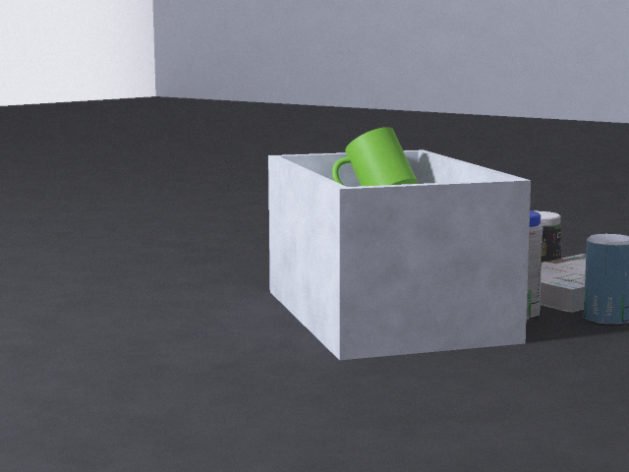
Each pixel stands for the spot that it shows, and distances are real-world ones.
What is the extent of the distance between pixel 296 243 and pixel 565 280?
424 mm

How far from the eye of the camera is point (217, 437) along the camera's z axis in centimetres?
111.2

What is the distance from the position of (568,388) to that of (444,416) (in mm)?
179

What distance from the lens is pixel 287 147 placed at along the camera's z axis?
12.733 feet

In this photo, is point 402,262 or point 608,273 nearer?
point 402,262

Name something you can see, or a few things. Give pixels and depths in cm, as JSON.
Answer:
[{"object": "mug", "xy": [376, 159], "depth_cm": 162.7}]

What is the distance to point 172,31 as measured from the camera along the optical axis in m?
6.738

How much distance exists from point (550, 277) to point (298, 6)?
4577mm

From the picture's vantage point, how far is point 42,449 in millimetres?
1080

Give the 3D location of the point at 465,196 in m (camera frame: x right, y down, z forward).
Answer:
(0.193, -0.051, 1.376)

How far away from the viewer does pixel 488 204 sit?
4.550 ft

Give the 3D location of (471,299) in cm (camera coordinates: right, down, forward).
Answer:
(20.5, 8.3, 140.5)

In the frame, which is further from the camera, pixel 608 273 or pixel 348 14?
pixel 348 14

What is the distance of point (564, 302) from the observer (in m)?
1.604

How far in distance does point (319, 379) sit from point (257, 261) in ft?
2.252

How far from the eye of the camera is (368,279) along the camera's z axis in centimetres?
136.0

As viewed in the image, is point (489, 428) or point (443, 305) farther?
point (443, 305)

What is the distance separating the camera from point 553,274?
168.2 cm
